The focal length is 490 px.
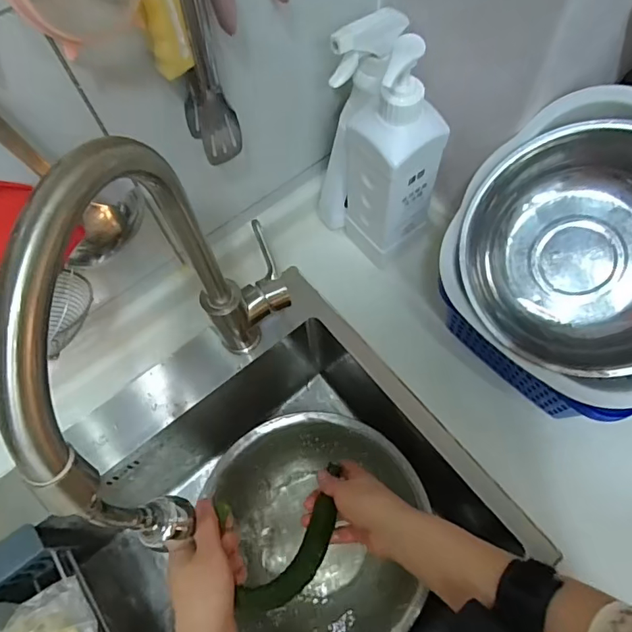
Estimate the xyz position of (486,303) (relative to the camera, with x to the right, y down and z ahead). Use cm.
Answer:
(16.5, -1.2, 47.1)

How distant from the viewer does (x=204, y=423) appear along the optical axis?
0.636 metres

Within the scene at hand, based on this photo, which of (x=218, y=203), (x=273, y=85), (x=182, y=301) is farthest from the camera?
(x=182, y=301)

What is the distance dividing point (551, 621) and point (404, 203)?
0.394 m

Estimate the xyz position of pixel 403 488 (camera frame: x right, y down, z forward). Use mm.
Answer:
(110, 218, 616)

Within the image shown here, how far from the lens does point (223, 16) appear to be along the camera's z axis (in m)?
0.362

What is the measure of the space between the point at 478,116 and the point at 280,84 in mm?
208

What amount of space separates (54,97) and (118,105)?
2.12 inches

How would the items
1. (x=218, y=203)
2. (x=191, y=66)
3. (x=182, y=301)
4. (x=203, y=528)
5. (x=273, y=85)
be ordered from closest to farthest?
(x=191, y=66) → (x=203, y=528) → (x=273, y=85) → (x=218, y=203) → (x=182, y=301)

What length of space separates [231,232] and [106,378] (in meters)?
0.246

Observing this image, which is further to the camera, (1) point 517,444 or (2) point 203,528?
(1) point 517,444

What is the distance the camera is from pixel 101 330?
58.6 centimetres

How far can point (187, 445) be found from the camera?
25.61 inches

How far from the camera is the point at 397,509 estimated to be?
0.441m

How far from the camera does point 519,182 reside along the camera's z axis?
468 millimetres

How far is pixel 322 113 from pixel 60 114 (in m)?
0.292

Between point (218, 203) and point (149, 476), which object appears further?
point (149, 476)

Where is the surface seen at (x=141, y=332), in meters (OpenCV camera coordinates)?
(-0.221, 0.020, 0.617)

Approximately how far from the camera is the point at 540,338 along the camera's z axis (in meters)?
0.467

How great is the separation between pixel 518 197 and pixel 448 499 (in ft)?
1.205

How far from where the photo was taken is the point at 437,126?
469 mm

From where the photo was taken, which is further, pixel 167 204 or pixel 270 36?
pixel 270 36

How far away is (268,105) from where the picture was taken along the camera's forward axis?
512 millimetres
